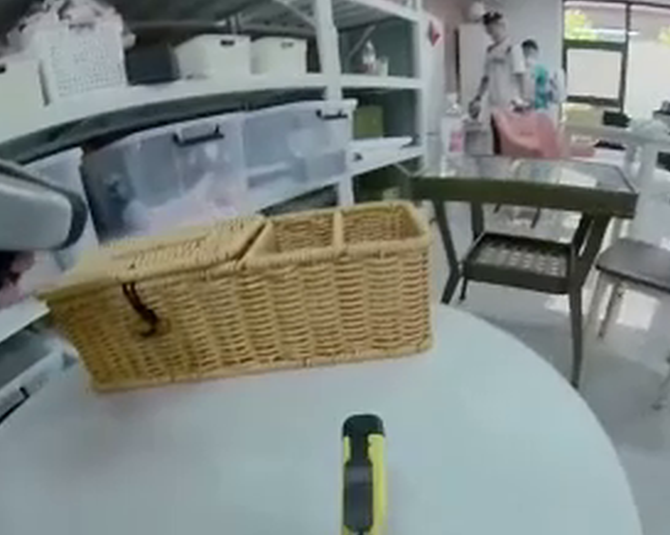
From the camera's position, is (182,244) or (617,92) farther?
(617,92)

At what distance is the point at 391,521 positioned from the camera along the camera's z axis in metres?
0.148

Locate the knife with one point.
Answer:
(359, 533)

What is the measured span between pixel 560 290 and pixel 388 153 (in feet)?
4.763

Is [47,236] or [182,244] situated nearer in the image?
[47,236]

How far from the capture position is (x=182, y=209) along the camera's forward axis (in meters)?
1.232

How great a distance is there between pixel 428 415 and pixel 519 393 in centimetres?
6.6

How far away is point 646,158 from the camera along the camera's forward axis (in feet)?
4.537

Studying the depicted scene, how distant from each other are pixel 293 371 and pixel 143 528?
15.2 centimetres

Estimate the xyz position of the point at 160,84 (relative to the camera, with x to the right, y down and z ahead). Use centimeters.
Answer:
(-50.6, -55.9, 107.8)

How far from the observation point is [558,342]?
53.38 inches

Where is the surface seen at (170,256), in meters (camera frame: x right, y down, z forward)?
(-0.120, -0.012, 0.271)

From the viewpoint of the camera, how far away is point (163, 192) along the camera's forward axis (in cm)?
116.9

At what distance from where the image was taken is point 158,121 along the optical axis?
1698mm

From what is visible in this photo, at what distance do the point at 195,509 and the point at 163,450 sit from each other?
0.060 meters

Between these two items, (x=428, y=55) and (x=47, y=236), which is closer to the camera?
(x=47, y=236)

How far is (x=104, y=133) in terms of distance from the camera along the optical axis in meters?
1.506

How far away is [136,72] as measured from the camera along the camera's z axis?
102.2 centimetres
